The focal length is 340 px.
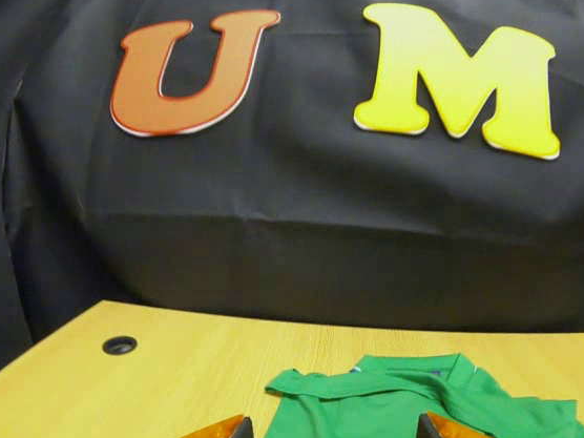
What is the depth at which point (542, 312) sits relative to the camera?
0.432 meters

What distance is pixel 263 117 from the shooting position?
49.2 centimetres

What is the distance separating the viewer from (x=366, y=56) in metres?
0.466

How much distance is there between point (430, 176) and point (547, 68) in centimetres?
34.2

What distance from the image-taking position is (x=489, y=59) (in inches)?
16.78

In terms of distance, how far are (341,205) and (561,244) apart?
363 millimetres

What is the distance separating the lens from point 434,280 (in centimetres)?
46.5

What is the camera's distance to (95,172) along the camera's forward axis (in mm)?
522

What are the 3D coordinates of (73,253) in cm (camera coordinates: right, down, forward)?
(-42.9, 4.8, 55.3)

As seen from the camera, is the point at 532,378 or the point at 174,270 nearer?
the point at 532,378

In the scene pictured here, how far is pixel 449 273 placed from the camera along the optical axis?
0.460 meters

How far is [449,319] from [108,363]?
50.5 cm

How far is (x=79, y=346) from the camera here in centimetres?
36.7

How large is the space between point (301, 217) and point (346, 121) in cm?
17.5

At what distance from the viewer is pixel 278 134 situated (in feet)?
1.603

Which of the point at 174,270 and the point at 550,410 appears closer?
the point at 550,410

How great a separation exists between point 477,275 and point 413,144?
247 mm

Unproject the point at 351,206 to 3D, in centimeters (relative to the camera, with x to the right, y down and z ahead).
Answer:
(8.3, -2.1, 47.4)

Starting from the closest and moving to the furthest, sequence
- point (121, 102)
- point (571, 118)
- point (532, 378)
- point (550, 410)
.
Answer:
1. point (550, 410)
2. point (532, 378)
3. point (571, 118)
4. point (121, 102)

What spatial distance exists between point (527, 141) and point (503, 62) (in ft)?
0.537

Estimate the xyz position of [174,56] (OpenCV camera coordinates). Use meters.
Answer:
(-0.216, -0.340, 0.511)

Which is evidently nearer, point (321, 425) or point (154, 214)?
point (321, 425)

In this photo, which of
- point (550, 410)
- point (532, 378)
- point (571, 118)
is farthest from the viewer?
point (571, 118)
